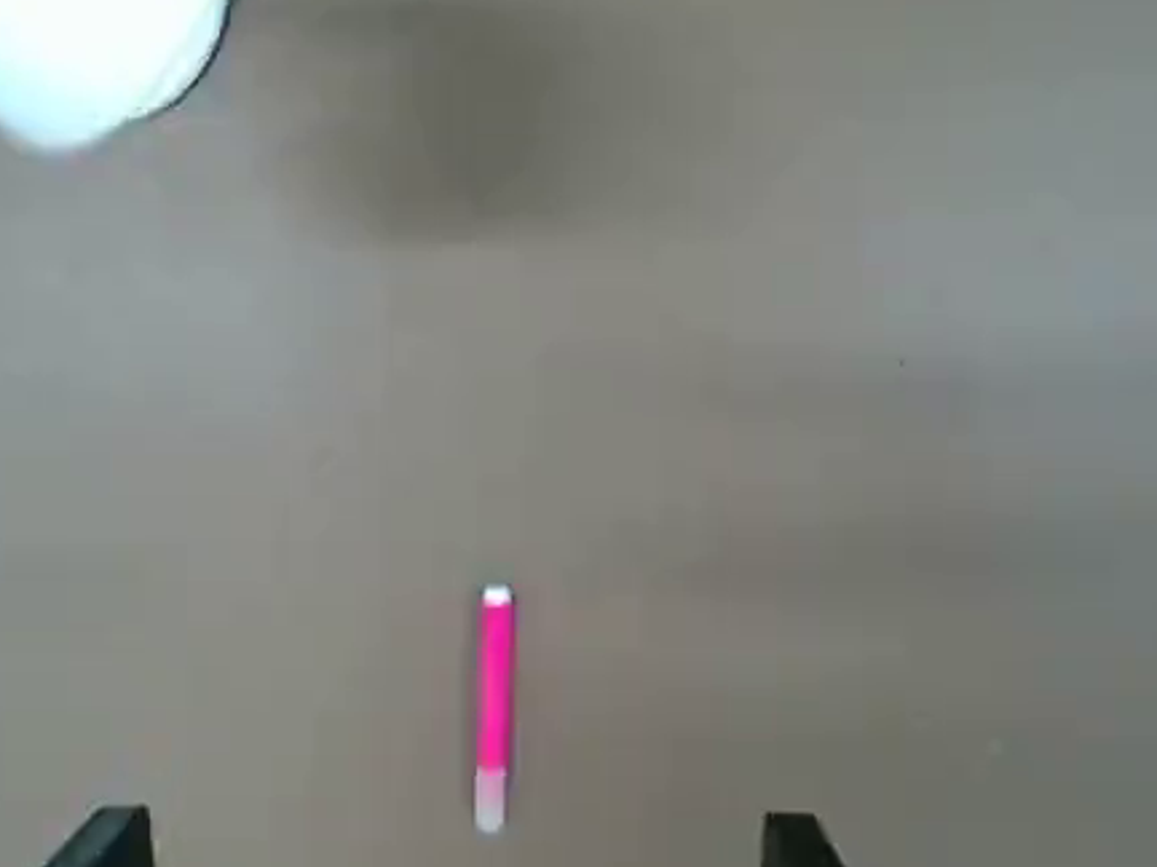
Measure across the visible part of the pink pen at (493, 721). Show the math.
True size ~ 13.8 cm
Edges: (491, 833), (497, 584)
Apparent size = sqrt((497 - 491)**2 + (833 - 584)**2) = 249 px
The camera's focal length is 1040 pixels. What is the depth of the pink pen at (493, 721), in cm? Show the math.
Distance = focal length * true size / apparent size = 1040 * 13.8 / 249 = 57.6 cm
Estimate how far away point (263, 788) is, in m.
0.562
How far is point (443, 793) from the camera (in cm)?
56.2
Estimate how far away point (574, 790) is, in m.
0.562
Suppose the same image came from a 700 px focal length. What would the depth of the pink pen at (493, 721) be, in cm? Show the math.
Distance = focal length * true size / apparent size = 700 * 13.8 / 249 = 38.8 cm
